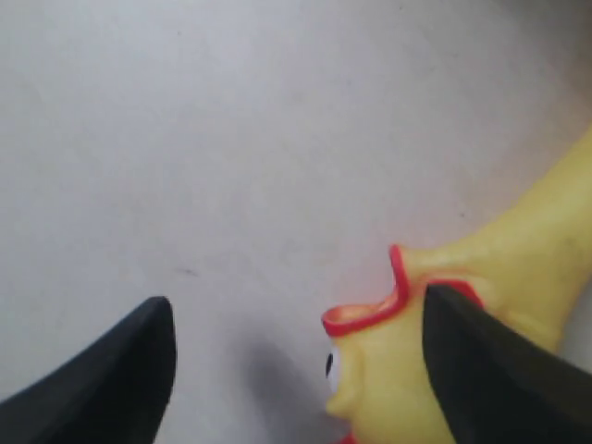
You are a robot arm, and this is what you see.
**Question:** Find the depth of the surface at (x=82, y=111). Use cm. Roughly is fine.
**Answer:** Around 16 cm.

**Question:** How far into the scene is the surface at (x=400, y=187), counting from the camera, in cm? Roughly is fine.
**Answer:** Maybe 14 cm.

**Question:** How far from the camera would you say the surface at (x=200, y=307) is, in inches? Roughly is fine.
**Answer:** Close to 6 in.

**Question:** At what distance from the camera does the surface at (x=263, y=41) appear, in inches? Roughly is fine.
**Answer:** Roughly 6 in from the viewpoint.

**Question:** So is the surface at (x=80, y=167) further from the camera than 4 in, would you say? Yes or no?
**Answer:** yes

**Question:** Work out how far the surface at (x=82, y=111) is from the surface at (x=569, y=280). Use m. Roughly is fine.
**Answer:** It comes to 0.15 m.

